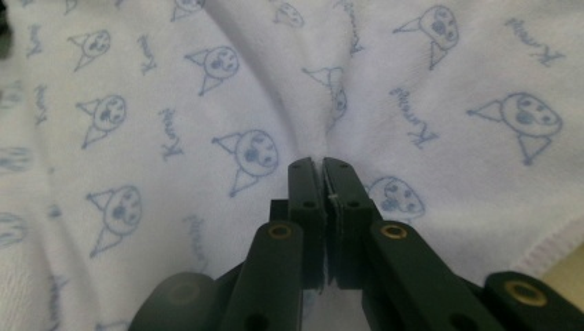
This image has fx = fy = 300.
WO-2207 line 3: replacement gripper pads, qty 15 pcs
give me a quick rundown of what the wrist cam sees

A pale, soft fabric with blue cartoon faces and blue lettering fills most of the view. A black two-jaw gripper comes in from the bottom with its tips together against the fabric. A bit of a tan surface shows at the lower right.

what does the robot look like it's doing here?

It seems to be gripping or handling a piece of fabric.

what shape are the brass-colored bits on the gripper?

Round, like small rings

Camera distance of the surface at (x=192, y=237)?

The surface at (x=192, y=237) appears at a camera distance of 4.1 inches.

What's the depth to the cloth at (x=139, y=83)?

The cloth at (x=139, y=83) appears at a camera distance of 5.6 inches.

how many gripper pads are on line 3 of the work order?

15 pcs

